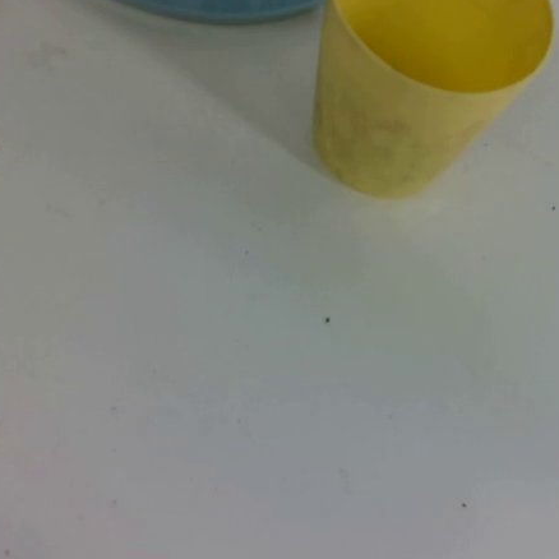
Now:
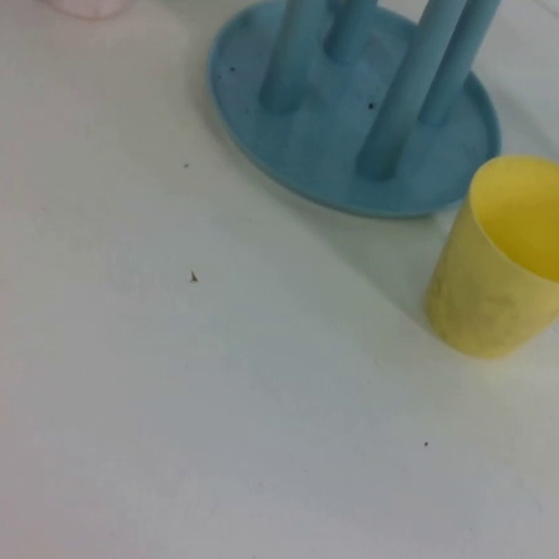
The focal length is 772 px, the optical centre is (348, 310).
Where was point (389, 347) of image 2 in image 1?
[271, 201]
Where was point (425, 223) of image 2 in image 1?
[305, 21]
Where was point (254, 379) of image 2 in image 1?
[92, 272]
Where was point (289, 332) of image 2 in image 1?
[133, 201]
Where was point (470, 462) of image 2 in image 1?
[384, 332]
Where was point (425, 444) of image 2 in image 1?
[327, 322]
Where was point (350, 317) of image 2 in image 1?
[215, 168]
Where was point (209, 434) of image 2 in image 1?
[38, 355]
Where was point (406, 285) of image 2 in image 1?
[287, 113]
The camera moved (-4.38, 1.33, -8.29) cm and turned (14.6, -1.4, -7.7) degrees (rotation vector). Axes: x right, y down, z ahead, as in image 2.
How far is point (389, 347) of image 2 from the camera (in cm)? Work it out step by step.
In image 1: (271, 201)
Lens distortion: small
Corrected for the turn = (271, 201) rotated by (-14.6, 1.4, 7.7) degrees = (292, 390)
Disparity in x = 292 − 389 = -97 px
Pixels from centre = 292 − 348 = -56 px
Depth = (focal length × move right − pixels from centre × move ahead) / disparity = (772 × (-4.38) − (-56) × (-8.29)) / (-97) = (-3381.36 − 464.24) / (-97) = -3845.6 / (-97) = 39.6 cm
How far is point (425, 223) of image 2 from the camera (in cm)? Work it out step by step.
In image 1: (305, 21)
Lens distortion: small
Corrected for the turn = (305, 21) rotated by (-14.6, 1.4, 7.7) degrees = (350, 228)
Disparity in x = 350 − 425 = -75 px
Pixels from centre = 350 − 348 = 2 px
Depth = (focal length × move right − pixels from centre × move ahead) / disparity = (772 × (-4.38) − 2 × (-8.29)) / (-75) = (-3381.36 − (-16.58)) / (-75) = -3364.78 / (-75) = 44.9 cm
